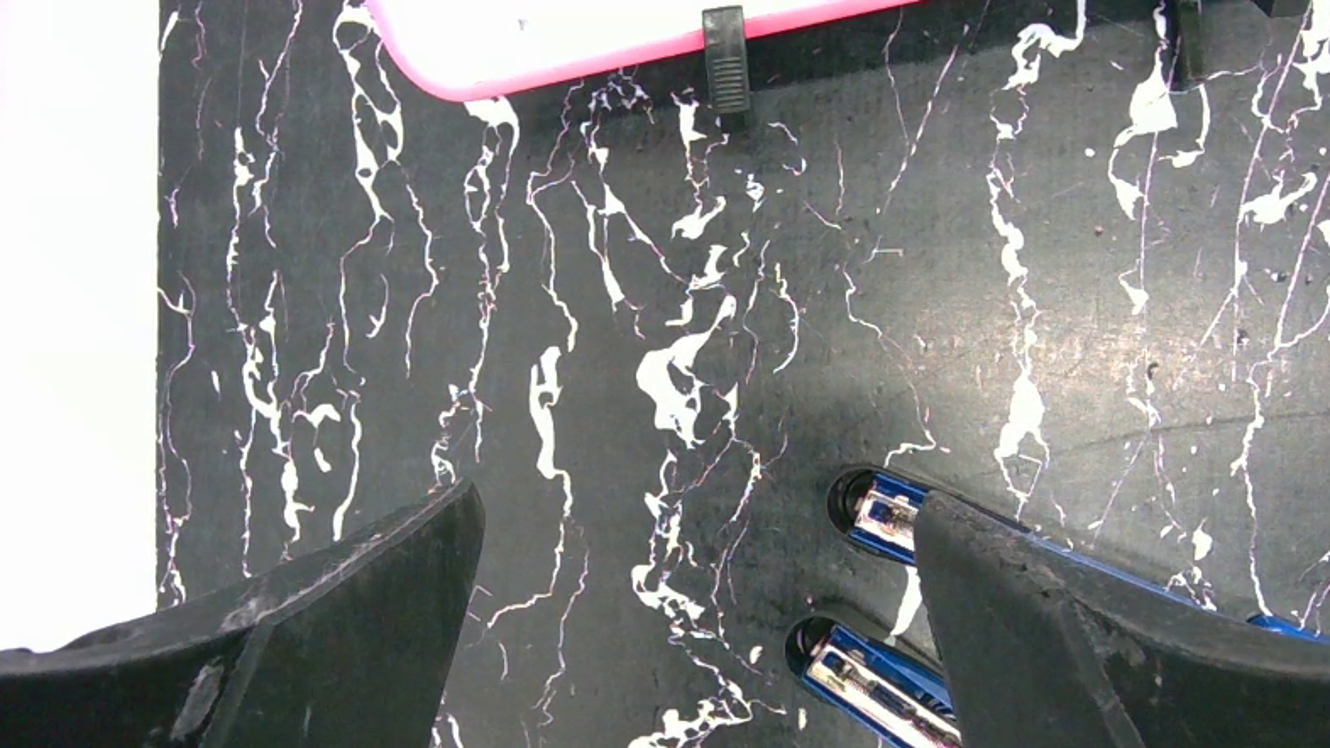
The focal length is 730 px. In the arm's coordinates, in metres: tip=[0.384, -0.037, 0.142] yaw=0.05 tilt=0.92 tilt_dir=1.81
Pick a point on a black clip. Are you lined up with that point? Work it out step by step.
Black clip: pixel (725, 38)
Going straight down, the gripper lands at: (780, 467)
Error right in the image ≈ -0.008 m
Error up in the image ≈ 0.135 m
Image right, in the arm's axes = (cos(yaw), sin(yaw)) = (cos(0.05), sin(0.05)) = (0.999, 0.050)
Image up, in the arm's axes = (-sin(yaw), cos(yaw)) = (-0.050, 0.999)
Move = error right × image right + error up × image up = -0.008 × (0.999, 0.050) + 0.135 × (-0.050, 0.999) = (-0.015, 0.134) m
Goal = tip + move = (0.384, -0.037) + (-0.015, 0.134) = (0.369, 0.097) m
Length of the move = √((-0.015)² + 0.134²) = 0.135 m
Lined up (within 0.02 m)? 0.135 ≥ 0.02, so no
